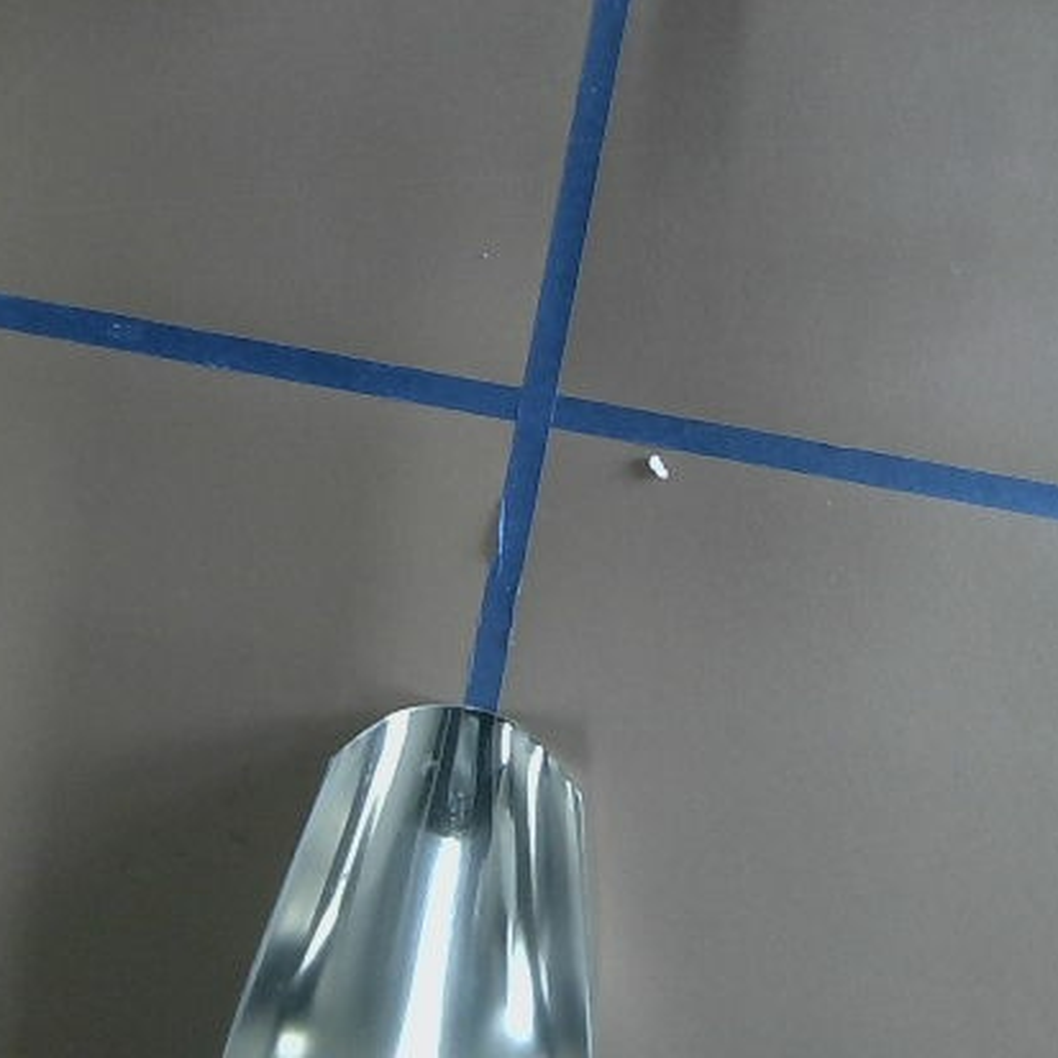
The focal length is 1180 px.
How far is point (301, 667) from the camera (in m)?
0.34
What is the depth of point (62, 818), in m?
0.34
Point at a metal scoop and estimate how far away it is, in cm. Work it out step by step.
Location: (423, 936)
Edge pixels: (285, 882), (585, 882)
Size in pixels = 585 − 285 = 300 px
Physical size ≈ 8.2 cm
Depth = focal length × physical size ÷ size in pixels = 1180 × 8.2 ÷ 300 = 32.3 cm
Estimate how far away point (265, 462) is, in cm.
34.2
